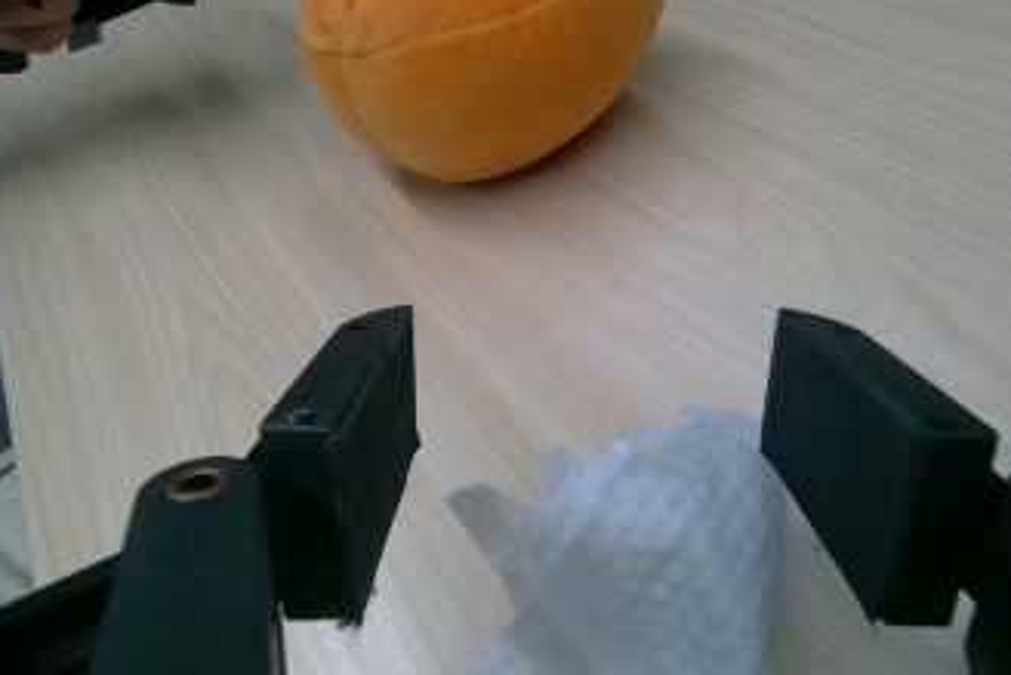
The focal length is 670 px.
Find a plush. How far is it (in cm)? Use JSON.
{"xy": [479, 35], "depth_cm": 20.8}
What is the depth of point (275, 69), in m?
0.381
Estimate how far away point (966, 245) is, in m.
0.208
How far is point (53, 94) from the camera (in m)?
0.415
